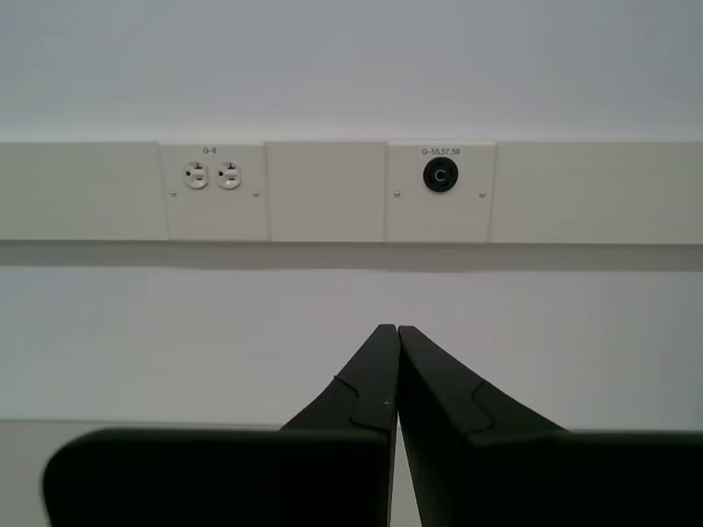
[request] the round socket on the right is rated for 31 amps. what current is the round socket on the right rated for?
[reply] it's rated for 31 amps.
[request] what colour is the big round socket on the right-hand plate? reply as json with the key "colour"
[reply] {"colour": "black"}
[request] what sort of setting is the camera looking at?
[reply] a plain wall indoors
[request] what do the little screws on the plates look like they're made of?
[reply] the little screws look like they're made of metal.
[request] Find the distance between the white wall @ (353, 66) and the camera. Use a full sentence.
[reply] The picture puts the white wall @ (353, 66) at a depth of 43.1 cm.
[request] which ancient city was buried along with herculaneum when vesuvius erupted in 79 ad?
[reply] pompeii was buried in that eruption.
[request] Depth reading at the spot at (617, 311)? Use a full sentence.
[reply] The spot at (617, 311) lies at roughly 55.5 cm from the camera.
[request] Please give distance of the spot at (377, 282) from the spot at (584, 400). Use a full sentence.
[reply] The distance from the spot at (377, 282) to the spot at (584, 400) is 35.5 cm.
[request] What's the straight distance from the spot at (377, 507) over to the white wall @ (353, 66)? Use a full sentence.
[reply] Measured in 3D, the distance from the spot at (377, 507) to the white wall @ (353, 66) is 45.2 cm.
